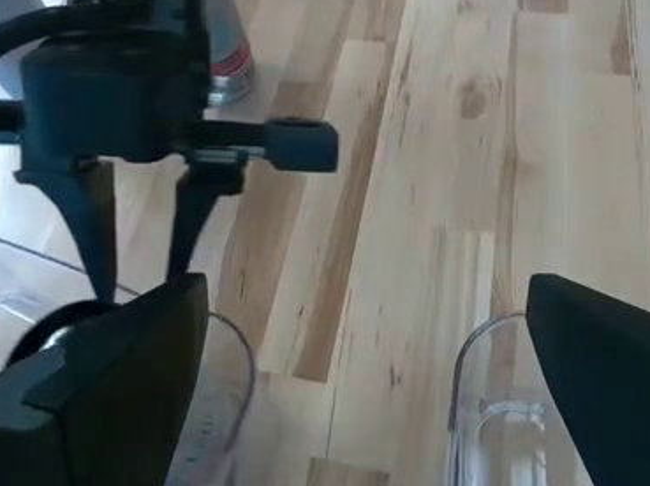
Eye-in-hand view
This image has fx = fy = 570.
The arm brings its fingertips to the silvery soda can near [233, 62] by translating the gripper 8.0 centimeters to the left, 0.8 centimeters up and 34.0 centimeters forward.
